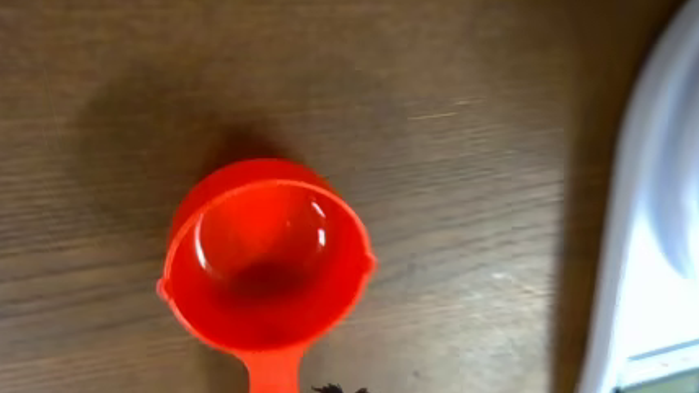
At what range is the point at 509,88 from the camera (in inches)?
7.52

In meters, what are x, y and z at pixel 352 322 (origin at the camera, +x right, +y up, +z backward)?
(0.001, -0.047, -0.197)

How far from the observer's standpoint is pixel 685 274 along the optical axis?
19.9cm

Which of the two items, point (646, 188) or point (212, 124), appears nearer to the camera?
point (212, 124)

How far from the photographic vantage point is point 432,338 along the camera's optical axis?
210 mm

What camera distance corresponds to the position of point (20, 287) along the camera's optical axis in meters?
0.160

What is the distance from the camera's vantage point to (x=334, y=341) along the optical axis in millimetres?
197

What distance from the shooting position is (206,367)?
7.27 inches

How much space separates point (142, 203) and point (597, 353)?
18.8 cm

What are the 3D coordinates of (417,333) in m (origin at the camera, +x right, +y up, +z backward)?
(0.027, -0.055, -0.207)

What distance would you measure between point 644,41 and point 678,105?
35mm

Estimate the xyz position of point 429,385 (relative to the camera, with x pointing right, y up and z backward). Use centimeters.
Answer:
(3.3, -7.9, -21.6)

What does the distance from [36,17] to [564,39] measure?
0.550ft

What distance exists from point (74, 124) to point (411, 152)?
0.106 m

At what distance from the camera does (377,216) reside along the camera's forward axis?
0.620 feet

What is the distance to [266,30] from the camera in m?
0.162

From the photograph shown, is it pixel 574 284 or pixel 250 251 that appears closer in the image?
pixel 250 251

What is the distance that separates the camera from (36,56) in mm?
147

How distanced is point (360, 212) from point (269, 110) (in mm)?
47

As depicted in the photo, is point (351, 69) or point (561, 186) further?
point (561, 186)

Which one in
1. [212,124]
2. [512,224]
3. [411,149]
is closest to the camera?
[212,124]

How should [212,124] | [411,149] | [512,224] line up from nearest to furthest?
[212,124] < [411,149] < [512,224]
